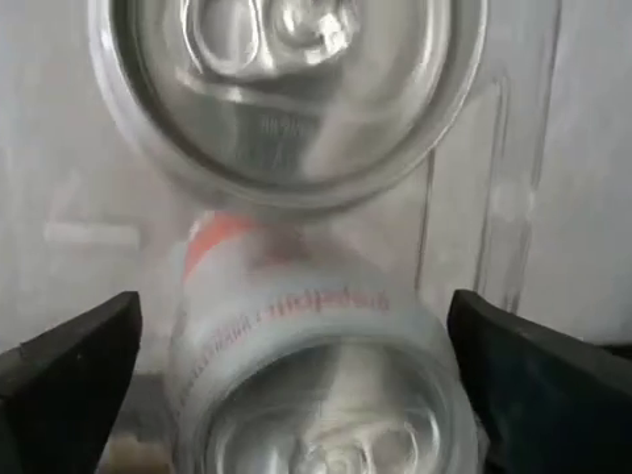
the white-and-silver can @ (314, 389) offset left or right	0.1 cm to the right
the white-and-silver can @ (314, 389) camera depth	8.6 cm
